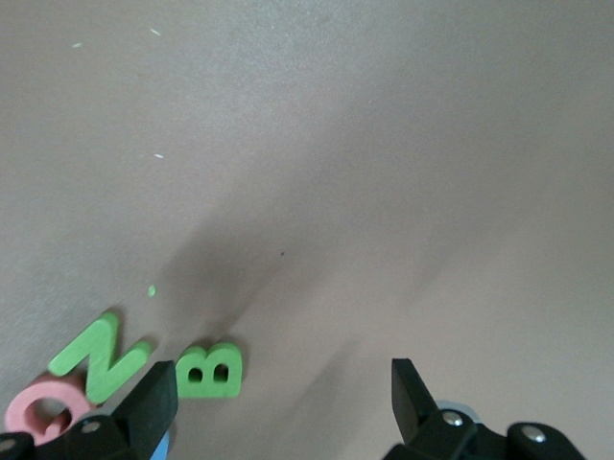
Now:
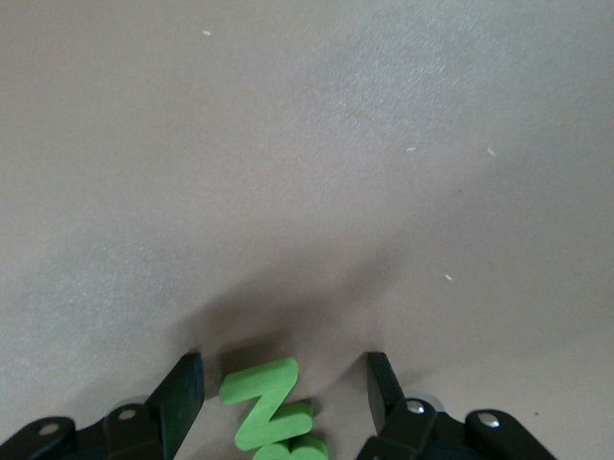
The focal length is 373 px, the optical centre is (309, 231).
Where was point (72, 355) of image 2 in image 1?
out of view
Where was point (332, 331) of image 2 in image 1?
[69, 233]
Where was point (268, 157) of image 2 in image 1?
out of view
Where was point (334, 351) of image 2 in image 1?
[79, 251]
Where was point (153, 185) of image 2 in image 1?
out of view
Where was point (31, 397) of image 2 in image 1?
out of view
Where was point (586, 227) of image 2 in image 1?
[268, 81]
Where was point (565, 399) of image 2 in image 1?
[303, 234]
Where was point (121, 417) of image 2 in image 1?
on the gripper
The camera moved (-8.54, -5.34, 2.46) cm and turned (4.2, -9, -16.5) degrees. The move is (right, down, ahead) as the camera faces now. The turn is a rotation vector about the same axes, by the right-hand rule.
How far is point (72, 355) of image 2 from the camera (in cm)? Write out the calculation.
Same point in image 1: out of view, so can't triangulate
Depth by eye ≈ 14.9 cm
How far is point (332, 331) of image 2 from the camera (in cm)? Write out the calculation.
Same point in image 1: (69, 233)
Lens distortion: small
Without the rotation = (69, 233) rotated by (-4.2, 9, 16.5) degrees = (149, 204)
Shift in x = 149 − 332 = -183 px
Pixels from centre = 149 − 309 = -160 px
Depth = (focal length × move right − pixels from centre × move ahead) / shift = (373 × (-8.54) − (-160) × 2.46) / (-183) = (-3185.42 − (-393.6)) / (-183) = -2791.82 / (-183) = 15.3 cm
